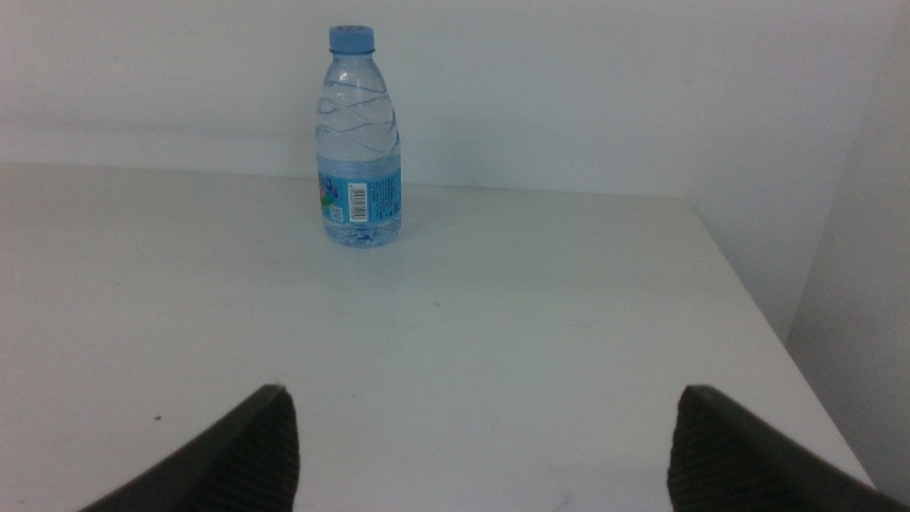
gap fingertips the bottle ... 392 millimeters.
